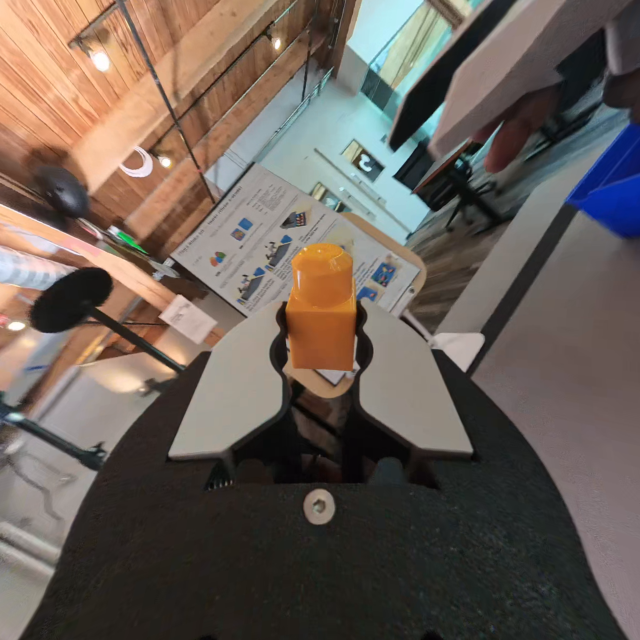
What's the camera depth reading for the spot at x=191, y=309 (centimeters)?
258 cm
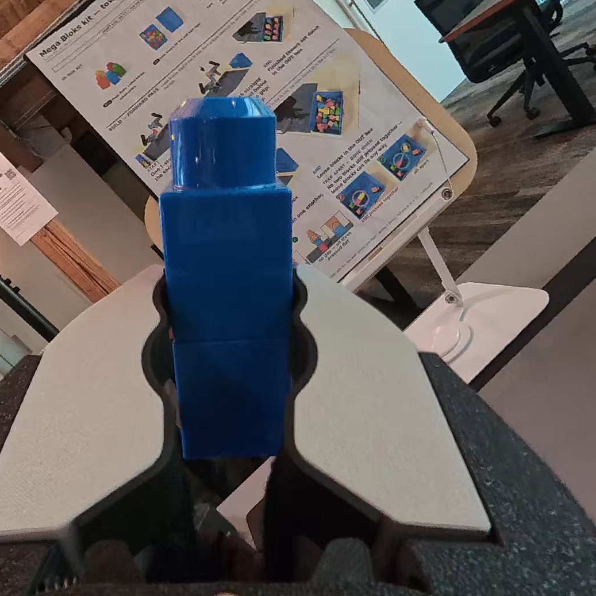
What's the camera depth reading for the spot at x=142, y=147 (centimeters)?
50 cm
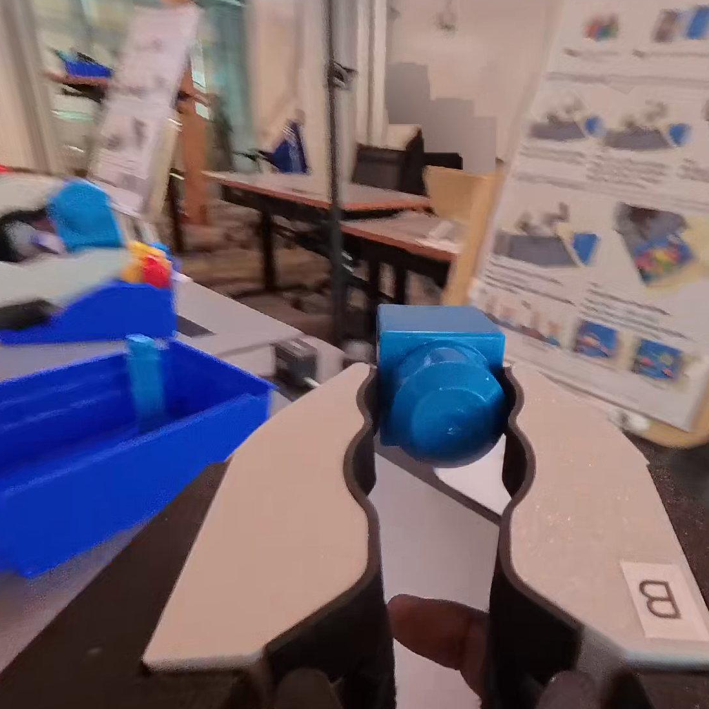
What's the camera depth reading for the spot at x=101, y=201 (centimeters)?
35 cm
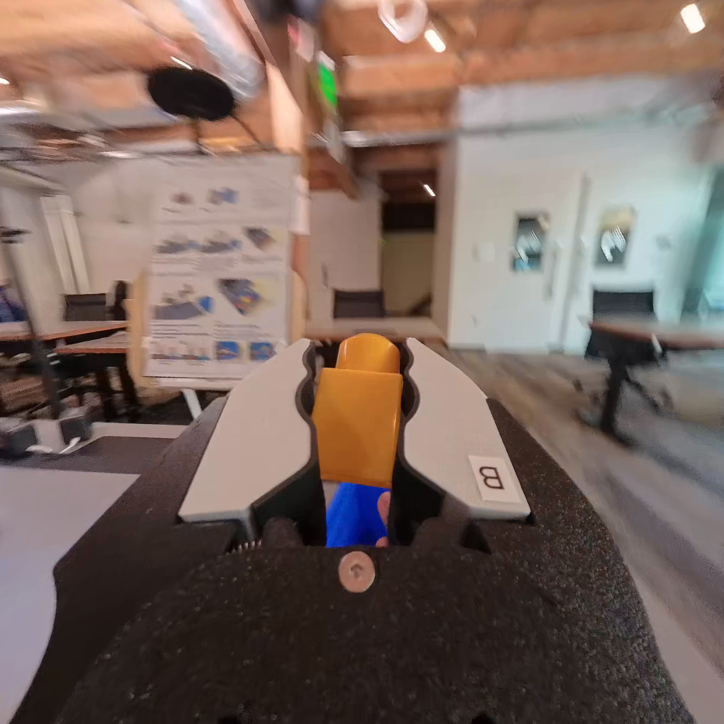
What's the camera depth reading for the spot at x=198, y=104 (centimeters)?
144 cm
